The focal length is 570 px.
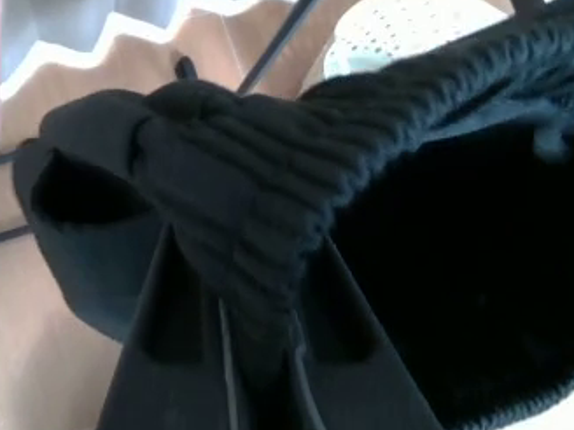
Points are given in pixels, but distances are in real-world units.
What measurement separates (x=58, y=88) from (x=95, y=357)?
1.997ft

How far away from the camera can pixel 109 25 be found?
1.260m

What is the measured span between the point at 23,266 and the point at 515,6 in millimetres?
1496

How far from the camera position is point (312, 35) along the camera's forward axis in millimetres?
1480

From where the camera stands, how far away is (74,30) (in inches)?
45.07

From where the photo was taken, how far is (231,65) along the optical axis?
1392 millimetres

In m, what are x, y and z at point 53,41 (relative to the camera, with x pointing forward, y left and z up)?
(1.183, 0.513, 0.384)

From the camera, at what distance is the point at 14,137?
1178 mm

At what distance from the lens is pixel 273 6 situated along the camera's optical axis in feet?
4.808

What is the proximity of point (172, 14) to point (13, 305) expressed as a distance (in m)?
0.719

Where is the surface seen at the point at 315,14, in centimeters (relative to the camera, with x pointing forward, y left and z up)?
(149.5, -6.7, 51.7)

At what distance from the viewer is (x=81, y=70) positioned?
4.130ft

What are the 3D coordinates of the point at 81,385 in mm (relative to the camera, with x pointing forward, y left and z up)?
(1134, 429, -357)

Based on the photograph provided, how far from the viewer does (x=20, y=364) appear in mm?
1100

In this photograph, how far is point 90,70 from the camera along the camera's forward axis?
126.6 centimetres
